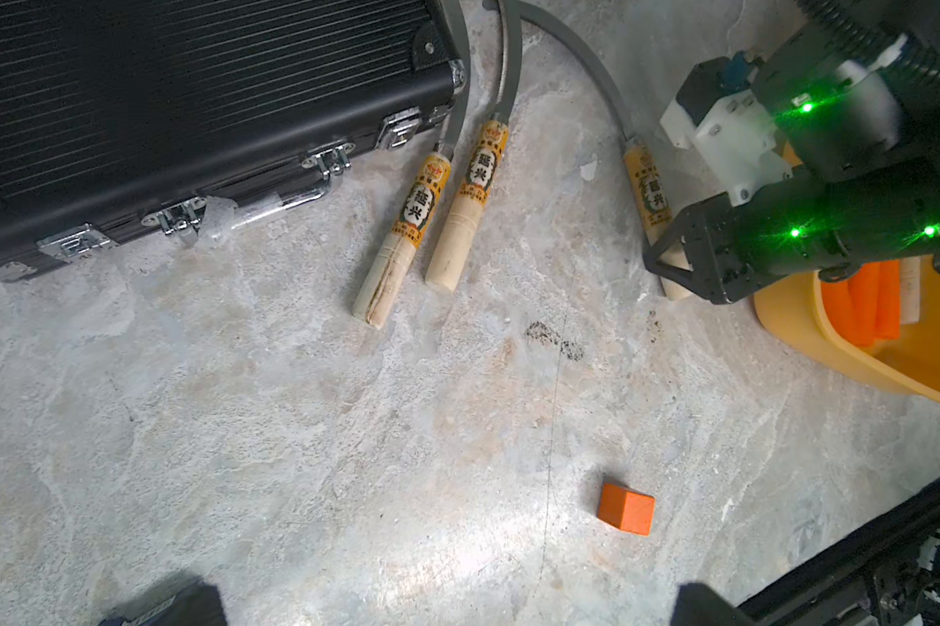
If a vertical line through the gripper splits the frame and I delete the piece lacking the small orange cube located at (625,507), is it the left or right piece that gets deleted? Left.
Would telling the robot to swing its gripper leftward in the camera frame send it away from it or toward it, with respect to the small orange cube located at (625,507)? Away from it.
